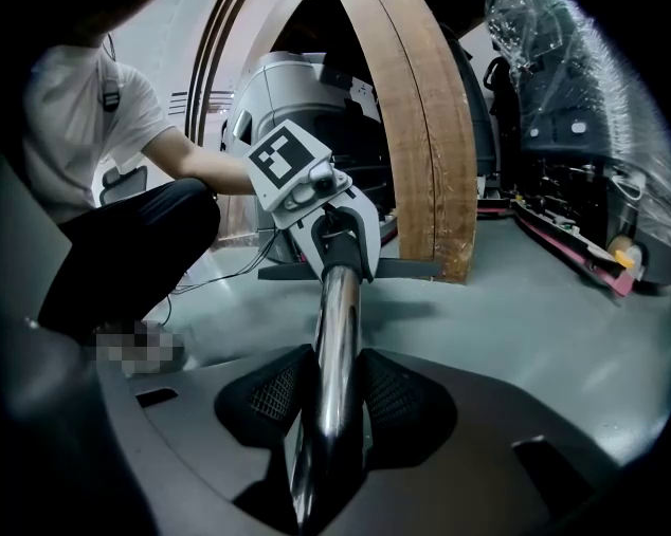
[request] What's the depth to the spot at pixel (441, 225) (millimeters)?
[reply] 266 mm
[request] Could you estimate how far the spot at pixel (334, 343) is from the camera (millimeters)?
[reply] 95 mm
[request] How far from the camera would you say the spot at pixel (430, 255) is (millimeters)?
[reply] 307 mm
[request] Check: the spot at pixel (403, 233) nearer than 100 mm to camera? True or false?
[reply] false
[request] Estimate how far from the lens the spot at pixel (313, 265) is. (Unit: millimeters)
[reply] 184 mm
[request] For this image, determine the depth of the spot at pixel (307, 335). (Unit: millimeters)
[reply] 288 mm
